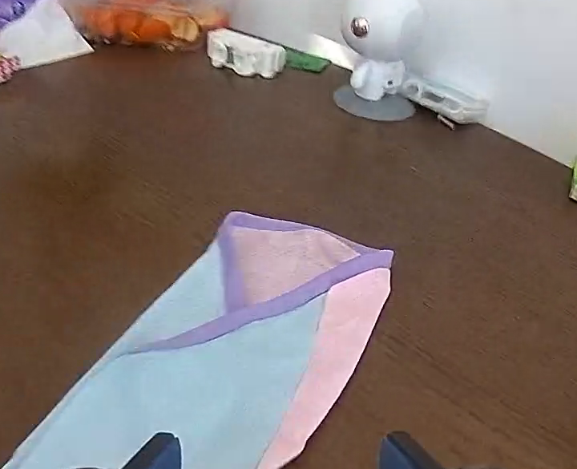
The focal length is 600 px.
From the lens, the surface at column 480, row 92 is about 0.605 m away.
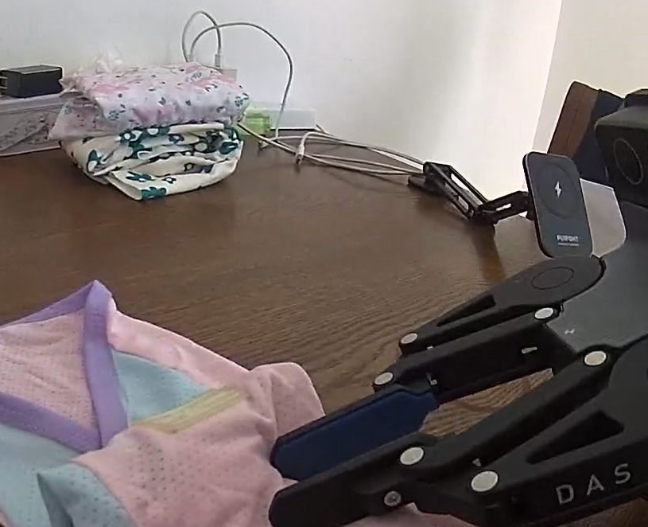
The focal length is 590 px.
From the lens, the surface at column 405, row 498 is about 0.160 m away.
